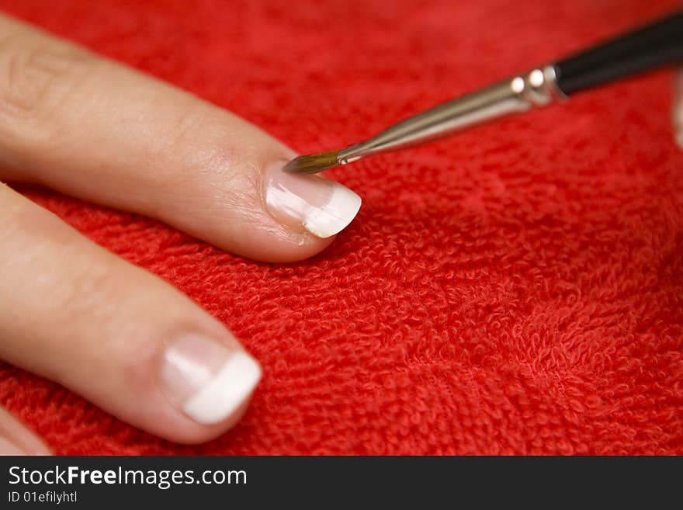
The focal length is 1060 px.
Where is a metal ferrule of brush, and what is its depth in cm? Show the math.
Location: (464, 112)
Edge pixels: (337, 157), (556, 80)
Size in pixels = √((556 - 337)² + (157 - 80)²) = 232 px
Real size ≈ 2.5 cm
Depth = focal length · real size / size in pixels = 1060 · 2.5 / 232 = 11.4 cm
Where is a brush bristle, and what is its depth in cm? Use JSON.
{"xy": [313, 163], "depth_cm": 13.0}
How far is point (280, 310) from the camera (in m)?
0.13
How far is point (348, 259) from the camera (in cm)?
13.0
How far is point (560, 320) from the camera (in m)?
0.12
